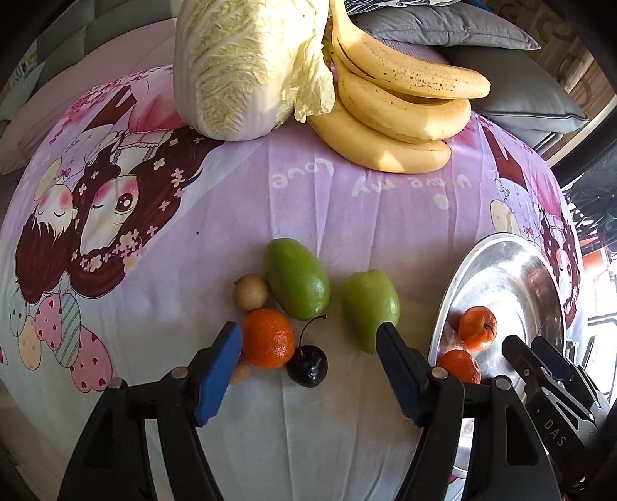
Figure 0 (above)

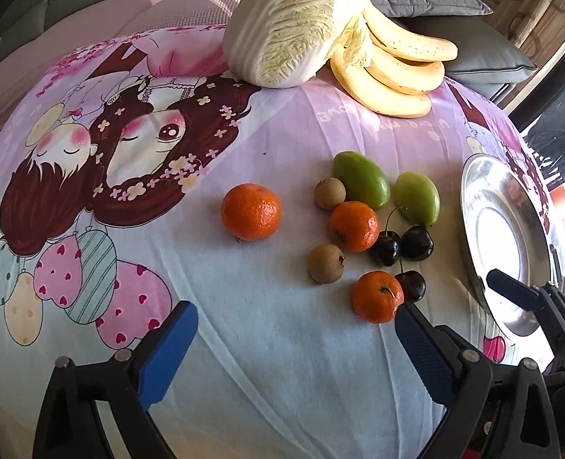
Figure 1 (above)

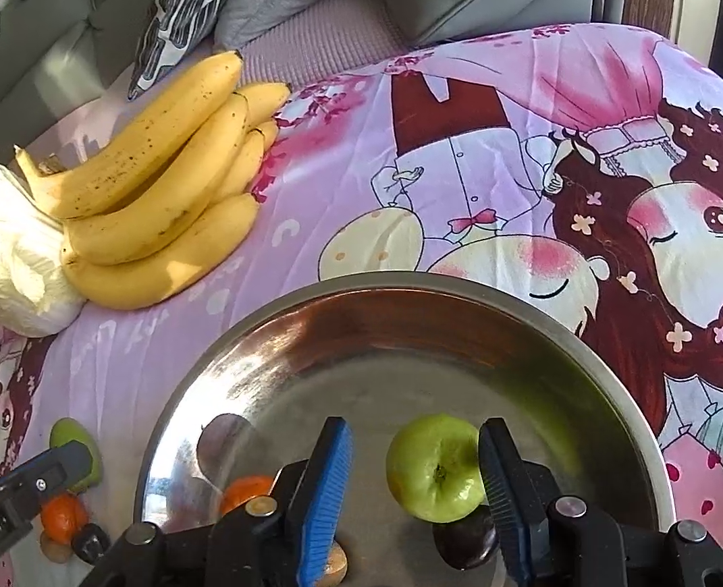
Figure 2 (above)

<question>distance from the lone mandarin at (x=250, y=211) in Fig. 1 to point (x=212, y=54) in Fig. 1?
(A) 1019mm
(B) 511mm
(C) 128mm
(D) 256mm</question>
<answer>D</answer>
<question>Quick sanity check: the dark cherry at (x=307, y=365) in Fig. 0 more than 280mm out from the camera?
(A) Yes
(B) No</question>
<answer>B</answer>
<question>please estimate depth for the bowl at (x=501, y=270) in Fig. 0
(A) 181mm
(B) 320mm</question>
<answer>A</answer>
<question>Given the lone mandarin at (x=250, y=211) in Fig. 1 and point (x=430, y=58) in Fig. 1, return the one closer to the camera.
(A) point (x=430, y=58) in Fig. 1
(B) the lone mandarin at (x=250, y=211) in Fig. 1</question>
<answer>B</answer>
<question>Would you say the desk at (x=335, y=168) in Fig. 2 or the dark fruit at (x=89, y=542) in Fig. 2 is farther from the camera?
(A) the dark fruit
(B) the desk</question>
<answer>B</answer>
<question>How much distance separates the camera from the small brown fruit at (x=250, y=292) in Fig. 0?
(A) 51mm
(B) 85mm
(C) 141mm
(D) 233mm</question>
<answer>C</answer>
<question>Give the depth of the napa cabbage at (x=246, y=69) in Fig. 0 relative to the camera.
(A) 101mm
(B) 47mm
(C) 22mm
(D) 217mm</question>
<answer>A</answer>
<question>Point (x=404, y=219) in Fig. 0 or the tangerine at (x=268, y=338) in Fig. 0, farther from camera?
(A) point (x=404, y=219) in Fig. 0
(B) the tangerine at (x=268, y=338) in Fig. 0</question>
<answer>A</answer>
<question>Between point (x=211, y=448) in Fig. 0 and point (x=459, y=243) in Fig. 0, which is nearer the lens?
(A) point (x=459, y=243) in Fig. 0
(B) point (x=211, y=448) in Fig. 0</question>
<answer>B</answer>
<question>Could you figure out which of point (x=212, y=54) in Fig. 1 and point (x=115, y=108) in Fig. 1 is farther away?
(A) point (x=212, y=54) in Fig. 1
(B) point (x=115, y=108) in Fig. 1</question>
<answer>A</answer>
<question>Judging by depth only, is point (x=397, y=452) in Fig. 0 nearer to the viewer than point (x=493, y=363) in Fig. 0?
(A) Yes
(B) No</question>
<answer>A</answer>
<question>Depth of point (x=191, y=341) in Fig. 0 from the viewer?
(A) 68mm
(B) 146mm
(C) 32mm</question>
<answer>B</answer>
